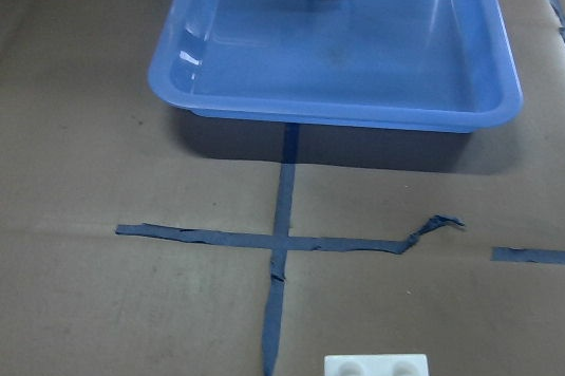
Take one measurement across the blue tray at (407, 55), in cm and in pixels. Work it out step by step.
Physical size: about 26.4 cm
Edge pixels: (154, 57), (511, 57)
Size in pixels = 511 - 154 = 357 px
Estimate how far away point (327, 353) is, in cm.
27.2
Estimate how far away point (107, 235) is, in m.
0.305
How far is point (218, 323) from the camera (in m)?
0.278
